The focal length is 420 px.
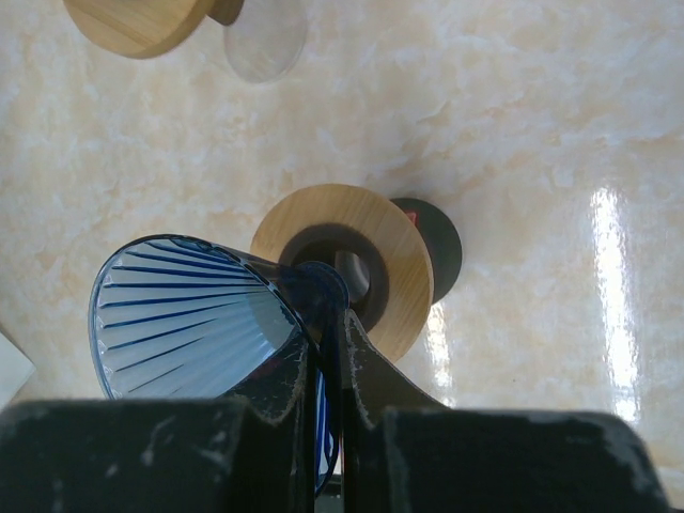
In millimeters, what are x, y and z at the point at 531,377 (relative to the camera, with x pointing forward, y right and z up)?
(318, 145, -90)

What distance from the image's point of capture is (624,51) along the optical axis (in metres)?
0.270

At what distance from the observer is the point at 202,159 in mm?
404

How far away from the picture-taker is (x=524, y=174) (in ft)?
0.990

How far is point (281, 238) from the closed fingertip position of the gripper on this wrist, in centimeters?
8.0

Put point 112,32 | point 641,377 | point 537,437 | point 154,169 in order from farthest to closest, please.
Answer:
point 154,169, point 641,377, point 112,32, point 537,437

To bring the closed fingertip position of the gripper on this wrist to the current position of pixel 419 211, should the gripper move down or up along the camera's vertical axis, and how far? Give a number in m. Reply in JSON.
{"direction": "up", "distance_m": 0.057}

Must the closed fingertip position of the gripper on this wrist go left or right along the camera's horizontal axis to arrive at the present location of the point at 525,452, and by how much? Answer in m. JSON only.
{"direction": "right", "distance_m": 0.018}

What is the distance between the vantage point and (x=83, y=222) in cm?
47.6

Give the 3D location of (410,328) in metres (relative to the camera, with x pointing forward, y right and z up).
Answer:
(0.199, 0.033, -0.033)

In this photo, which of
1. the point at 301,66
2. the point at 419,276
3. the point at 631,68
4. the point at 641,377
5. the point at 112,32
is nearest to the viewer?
the point at 419,276

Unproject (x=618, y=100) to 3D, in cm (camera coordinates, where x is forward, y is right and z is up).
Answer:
(27.5, 18.4, 10.6)

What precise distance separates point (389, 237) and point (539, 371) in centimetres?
19.8

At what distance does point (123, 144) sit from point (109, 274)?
0.370 m

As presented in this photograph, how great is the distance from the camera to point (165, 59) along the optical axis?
0.405m

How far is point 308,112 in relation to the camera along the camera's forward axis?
0.357 m

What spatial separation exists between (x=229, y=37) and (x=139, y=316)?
1.052 ft

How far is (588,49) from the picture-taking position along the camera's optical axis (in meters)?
0.277

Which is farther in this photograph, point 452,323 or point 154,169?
point 154,169

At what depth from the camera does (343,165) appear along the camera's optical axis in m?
0.352

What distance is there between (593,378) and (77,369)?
55.6 centimetres

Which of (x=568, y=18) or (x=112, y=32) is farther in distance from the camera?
(x=568, y=18)

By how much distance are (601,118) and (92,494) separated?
335mm

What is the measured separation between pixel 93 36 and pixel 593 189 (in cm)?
33.6

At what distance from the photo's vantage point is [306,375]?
90mm

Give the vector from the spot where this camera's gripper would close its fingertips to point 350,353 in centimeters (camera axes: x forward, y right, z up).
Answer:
(-4.9, 0.6, -0.2)

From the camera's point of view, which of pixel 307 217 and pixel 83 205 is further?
pixel 83 205
